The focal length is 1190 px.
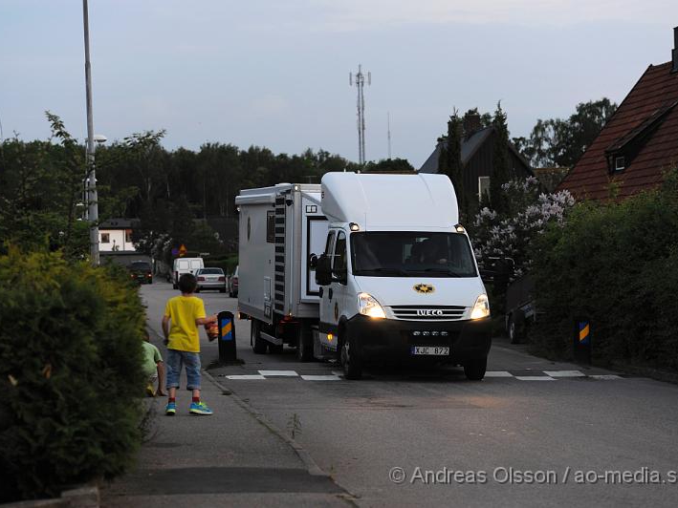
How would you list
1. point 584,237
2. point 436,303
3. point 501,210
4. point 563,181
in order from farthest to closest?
point 563,181 > point 501,210 > point 584,237 > point 436,303

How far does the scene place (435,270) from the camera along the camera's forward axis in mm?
17768

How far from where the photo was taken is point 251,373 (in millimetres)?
19063

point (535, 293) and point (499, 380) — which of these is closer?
point (499, 380)

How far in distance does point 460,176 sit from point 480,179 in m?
29.7

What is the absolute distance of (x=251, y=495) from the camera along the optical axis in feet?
26.7

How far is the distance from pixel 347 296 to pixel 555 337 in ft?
22.3

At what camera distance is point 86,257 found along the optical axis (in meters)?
12.4

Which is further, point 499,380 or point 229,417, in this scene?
point 499,380

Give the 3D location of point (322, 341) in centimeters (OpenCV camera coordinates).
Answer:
(-27, 144, 1953)

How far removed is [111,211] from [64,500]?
6.30 m

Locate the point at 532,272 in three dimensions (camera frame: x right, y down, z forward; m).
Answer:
(3.96, 0.38, 24.39)

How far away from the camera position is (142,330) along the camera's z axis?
9.29m

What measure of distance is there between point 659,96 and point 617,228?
18690 millimetres

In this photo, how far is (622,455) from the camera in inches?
407

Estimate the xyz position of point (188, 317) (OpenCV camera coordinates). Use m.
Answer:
(-1.61, 0.68, 12.76)

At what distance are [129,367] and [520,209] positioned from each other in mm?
25255

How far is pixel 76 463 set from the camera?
7068mm

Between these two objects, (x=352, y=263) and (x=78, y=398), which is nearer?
(x=78, y=398)

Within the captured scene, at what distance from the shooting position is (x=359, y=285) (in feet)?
56.5

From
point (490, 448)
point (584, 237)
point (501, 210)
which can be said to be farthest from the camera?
point (501, 210)

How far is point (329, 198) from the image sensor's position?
1928 centimetres

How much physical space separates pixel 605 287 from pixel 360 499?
528 inches
